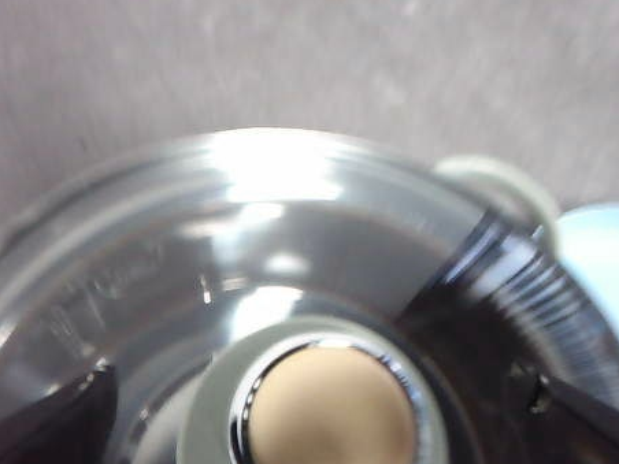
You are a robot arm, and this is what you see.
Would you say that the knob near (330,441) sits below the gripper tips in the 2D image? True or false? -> True.
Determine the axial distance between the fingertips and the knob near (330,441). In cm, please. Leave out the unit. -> 0.6
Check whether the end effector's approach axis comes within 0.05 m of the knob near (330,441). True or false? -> True.
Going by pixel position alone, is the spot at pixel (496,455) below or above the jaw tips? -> Below.
